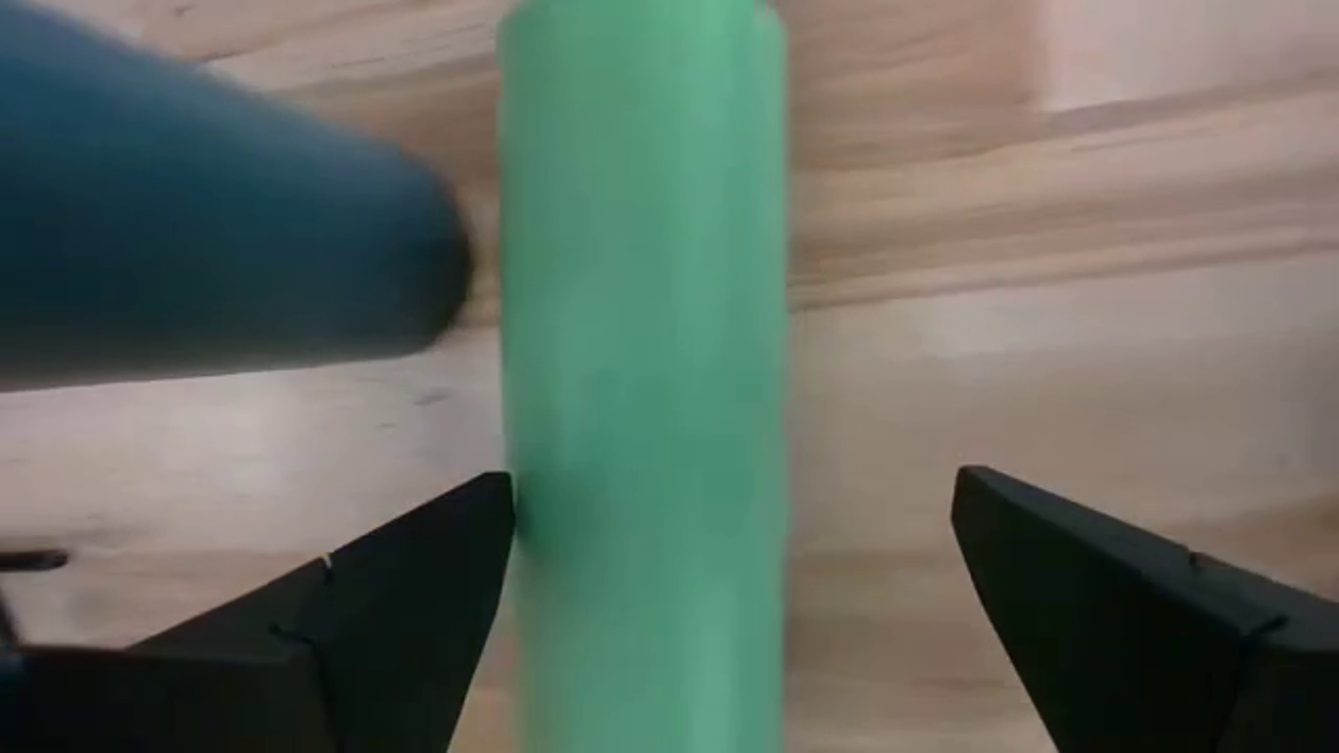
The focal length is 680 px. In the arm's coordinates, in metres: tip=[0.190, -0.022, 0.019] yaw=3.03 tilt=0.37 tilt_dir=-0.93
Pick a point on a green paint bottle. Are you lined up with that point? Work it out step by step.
Green paint bottle: at (639, 358)
Where the gripper would land: (750, 488)
Error right in the image ≈ -0.015 m
Error up in the image ≈ 0.021 m
Image right, in the arm's axes = (cos(yaw), sin(yaw)) = (cos(3.03), sin(3.03)) = (-0.994, 0.111)
Image up, in the arm's axes = (-sin(yaw), cos(yaw)) = (-0.111, -0.994)
Move = error right × image right + error up × image up = -0.015 × (-0.994, 0.111) + 0.021 × (-0.111, -0.994) = (0.013, -0.023) m
Target = tip + move = (0.190, -0.022) + (0.013, -0.023) = (0.203, -0.045) m
Length of the move = √(0.013² + (-0.023)²) = 0.026 m
Lined up (within 0.02 m)? 0.026 ≥ 0.02, so no
